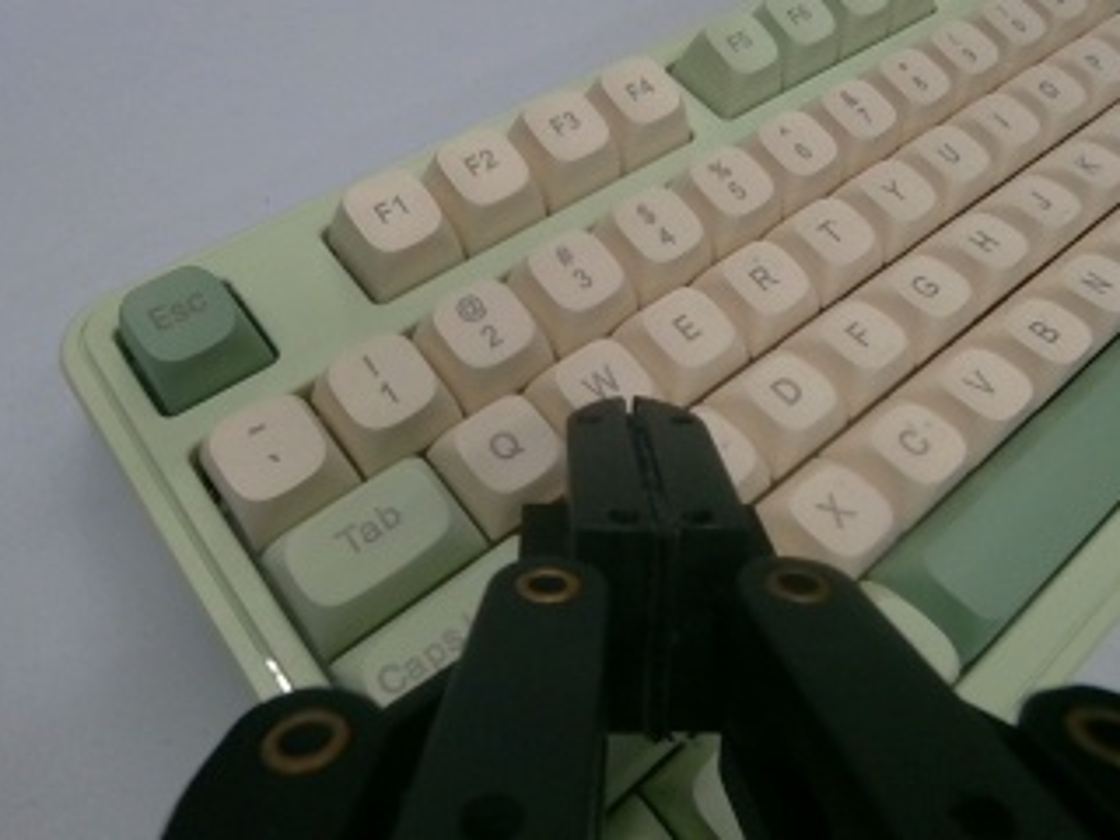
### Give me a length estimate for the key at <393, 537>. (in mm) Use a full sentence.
Taking its longest dimension, the key at <393, 537> measures about 26 millimetres.

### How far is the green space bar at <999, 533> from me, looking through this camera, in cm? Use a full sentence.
From the lens, the green space bar at <999, 533> is about 11.4 centimetres away.

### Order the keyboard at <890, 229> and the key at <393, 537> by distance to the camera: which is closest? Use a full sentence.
Weighing the keyboard at <890, 229> against the key at <393, 537> for camera distance, the nearer is the key.

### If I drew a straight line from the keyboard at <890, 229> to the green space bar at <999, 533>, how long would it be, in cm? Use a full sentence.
distance from the keyboard at <890, 229> to the green space bar at <999, 533> is roughly 6.2 centimetres

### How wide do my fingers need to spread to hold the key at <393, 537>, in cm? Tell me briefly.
Measured across, the key at <393, 537> comes to 1.7 centimetres.

